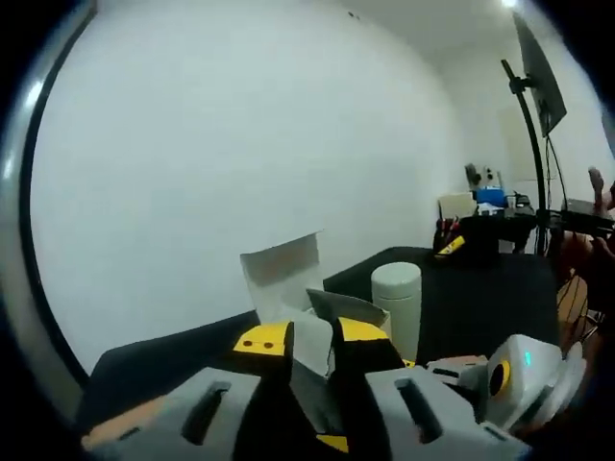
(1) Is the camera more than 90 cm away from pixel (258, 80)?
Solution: Nope
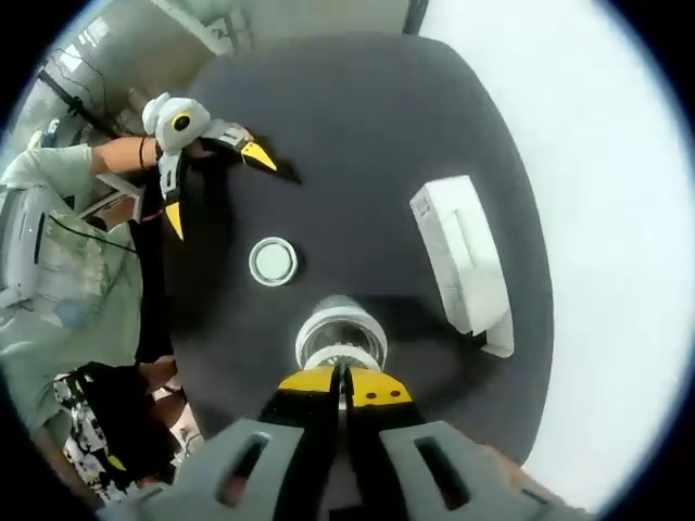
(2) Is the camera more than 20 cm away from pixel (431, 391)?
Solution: Yep
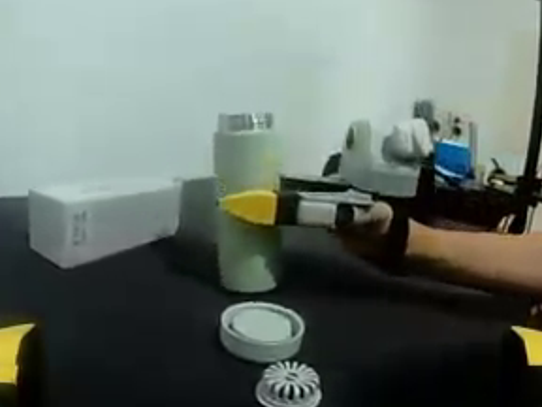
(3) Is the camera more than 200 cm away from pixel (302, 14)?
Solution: Nope
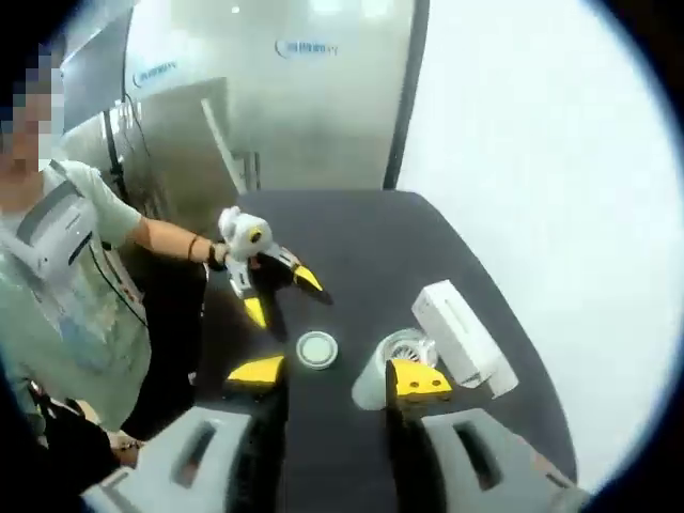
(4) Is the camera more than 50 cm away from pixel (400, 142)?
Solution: Yep
